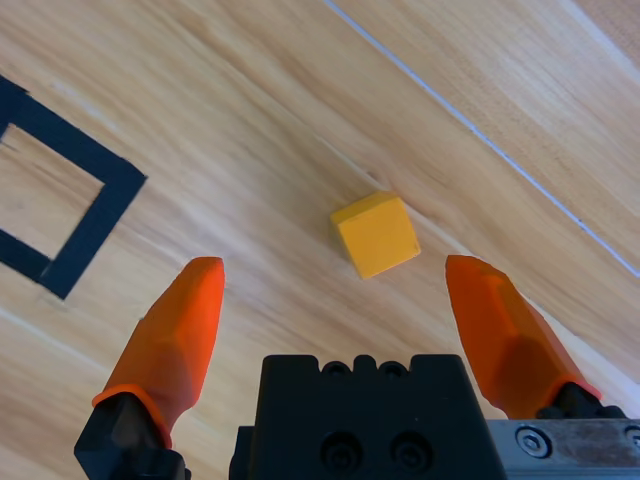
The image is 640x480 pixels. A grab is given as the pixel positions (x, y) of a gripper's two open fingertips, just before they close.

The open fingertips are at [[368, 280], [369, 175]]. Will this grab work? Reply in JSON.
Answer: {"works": true}

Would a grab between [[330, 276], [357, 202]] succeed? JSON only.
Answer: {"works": false, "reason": "finger_hits_object"}

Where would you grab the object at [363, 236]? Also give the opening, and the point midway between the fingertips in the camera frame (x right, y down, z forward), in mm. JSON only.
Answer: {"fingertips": [[325, 251], [412, 209]], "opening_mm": 64, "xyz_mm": [33, -12, 259]}

